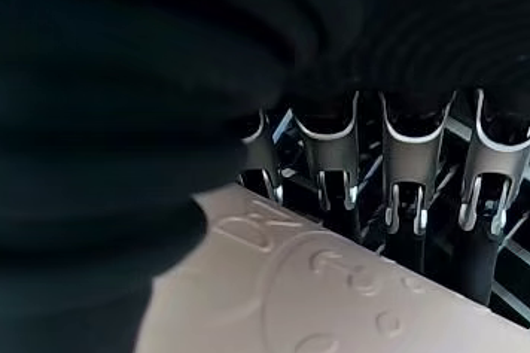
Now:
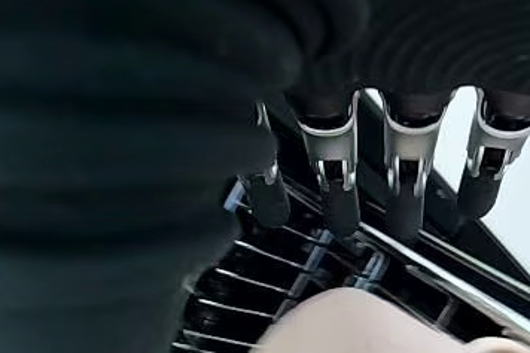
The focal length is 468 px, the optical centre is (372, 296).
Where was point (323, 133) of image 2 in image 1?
on the gripper
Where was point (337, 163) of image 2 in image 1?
on the gripper
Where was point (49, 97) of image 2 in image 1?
on the gripper
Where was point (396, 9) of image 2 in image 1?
on the gripper
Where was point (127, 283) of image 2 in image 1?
on the gripper
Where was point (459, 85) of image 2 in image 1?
on the gripper
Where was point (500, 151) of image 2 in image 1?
on the gripper
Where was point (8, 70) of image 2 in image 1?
on the gripper
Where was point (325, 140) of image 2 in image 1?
on the gripper
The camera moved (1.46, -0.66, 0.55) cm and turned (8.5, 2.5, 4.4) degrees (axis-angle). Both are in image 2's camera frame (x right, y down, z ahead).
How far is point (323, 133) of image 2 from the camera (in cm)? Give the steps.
In image 1: it moves with the camera, so can't triangulate
Depth ≈ 11.6 cm
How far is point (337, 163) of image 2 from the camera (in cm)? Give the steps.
In image 1: it moves with the camera, so can't triangulate
Depth ≈ 13.2 cm
